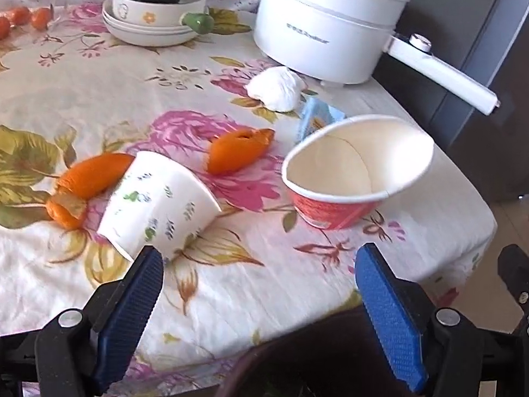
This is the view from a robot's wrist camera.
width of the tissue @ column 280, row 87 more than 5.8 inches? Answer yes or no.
no
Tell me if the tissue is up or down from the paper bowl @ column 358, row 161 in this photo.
up
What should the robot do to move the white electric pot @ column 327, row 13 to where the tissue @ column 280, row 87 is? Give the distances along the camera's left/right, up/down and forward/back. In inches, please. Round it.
3 inches left, 4 inches down and 1 inch back
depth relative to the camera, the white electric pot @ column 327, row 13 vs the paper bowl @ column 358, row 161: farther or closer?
farther
